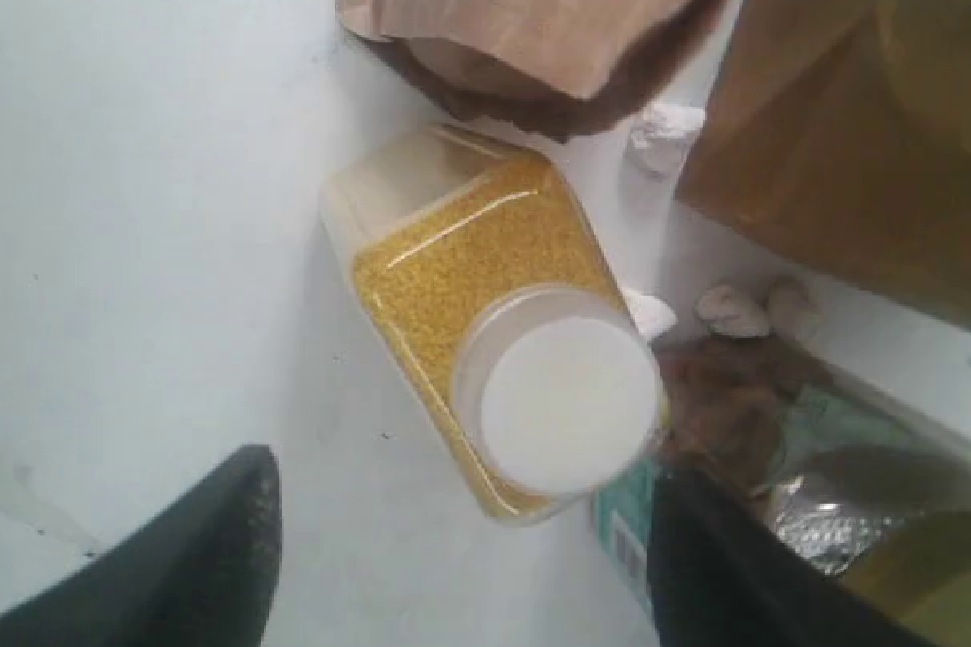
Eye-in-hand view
If the image is split into two equal columns numbered 0 and 1 from the right, which holds the bag located at 858,130, column 1 or column 0?
1) column 1
2) column 0
2

If only the left half of the picture were kept, would the part of the bag located at 858,130 be cropped out?
1) no
2) yes
2

Suppose the photo is turned upside down. Does the white cap located at 568,401 end up nearer the top than the pouch located at 523,32?
1) no
2) yes
2

